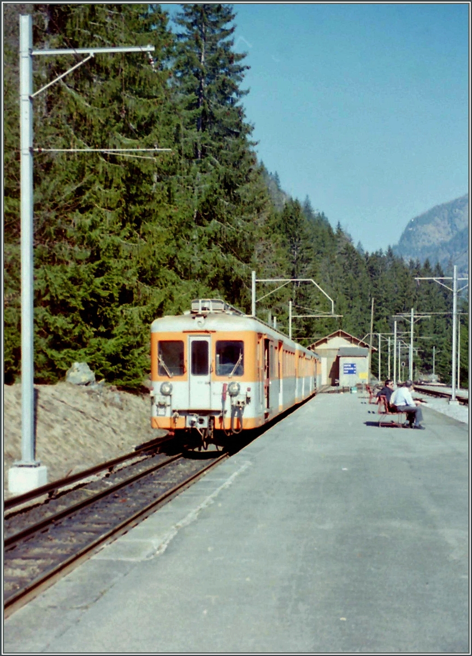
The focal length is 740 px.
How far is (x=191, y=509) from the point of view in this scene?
934 cm

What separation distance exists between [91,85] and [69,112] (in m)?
1.75

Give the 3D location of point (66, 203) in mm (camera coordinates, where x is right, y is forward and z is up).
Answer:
(-5125, 22484, 3767)

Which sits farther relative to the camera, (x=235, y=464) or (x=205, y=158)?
(x=205, y=158)

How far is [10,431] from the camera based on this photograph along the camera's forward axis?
44.5 ft

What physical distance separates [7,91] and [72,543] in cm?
1407

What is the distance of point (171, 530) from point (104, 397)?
12819mm

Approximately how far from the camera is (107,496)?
427 inches

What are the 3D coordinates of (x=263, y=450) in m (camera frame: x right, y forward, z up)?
(0.55, 14.79, -2.44)

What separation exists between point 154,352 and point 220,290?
25.6 meters

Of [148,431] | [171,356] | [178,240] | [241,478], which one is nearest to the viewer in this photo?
[241,478]

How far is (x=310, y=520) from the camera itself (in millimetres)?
8586

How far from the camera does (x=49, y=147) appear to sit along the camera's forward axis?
2238 cm

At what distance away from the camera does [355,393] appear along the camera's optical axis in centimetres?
4856

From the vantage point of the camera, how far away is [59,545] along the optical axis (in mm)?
8070

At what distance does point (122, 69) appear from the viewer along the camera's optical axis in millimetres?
25328

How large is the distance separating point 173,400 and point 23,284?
5.06 m

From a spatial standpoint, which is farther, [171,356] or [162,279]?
[162,279]

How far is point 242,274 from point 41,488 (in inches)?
1218

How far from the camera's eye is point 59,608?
562cm

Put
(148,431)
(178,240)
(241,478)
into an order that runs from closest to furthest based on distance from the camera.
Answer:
(241,478)
(148,431)
(178,240)

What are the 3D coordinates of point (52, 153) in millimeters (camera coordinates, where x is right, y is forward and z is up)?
(-5486, 22203, 5224)
